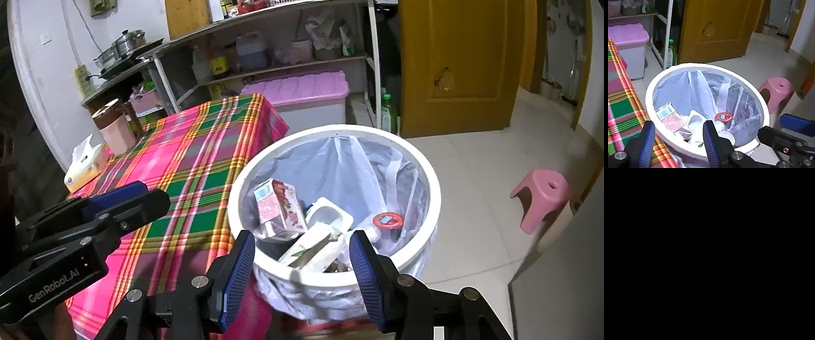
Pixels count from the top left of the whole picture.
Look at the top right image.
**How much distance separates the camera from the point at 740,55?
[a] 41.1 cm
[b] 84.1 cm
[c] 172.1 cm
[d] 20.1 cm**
[c]

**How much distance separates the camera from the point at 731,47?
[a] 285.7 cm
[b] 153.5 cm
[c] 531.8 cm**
[b]

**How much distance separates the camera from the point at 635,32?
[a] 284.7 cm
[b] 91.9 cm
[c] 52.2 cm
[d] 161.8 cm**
[b]

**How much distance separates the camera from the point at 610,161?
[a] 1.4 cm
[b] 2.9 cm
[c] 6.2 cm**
[c]

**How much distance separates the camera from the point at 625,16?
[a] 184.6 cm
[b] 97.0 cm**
[b]

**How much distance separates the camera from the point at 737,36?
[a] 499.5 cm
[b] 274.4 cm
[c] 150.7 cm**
[c]

